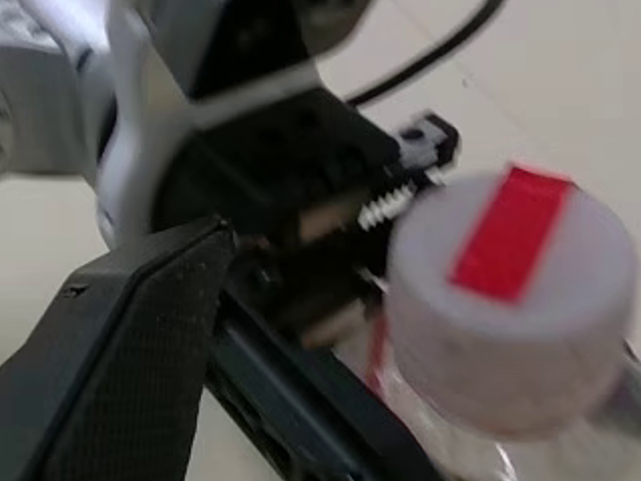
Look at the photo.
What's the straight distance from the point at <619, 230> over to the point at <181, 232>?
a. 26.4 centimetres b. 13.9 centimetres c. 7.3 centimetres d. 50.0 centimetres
c. 7.3 centimetres

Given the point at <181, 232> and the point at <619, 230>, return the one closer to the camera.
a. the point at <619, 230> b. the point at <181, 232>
b. the point at <181, 232>

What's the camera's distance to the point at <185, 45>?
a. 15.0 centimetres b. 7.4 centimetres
a. 15.0 centimetres

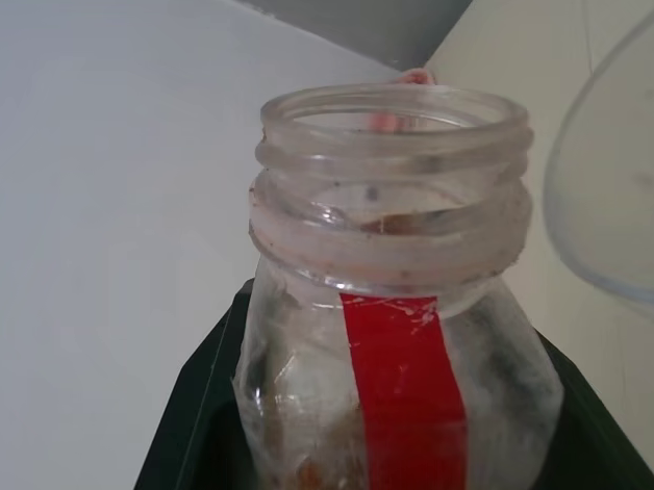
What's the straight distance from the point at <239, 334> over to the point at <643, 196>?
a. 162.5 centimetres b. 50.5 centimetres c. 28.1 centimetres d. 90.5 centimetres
c. 28.1 centimetres

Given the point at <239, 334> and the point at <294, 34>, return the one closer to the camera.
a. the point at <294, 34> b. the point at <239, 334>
b. the point at <239, 334>

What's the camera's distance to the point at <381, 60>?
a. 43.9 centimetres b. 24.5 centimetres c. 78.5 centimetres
c. 78.5 centimetres

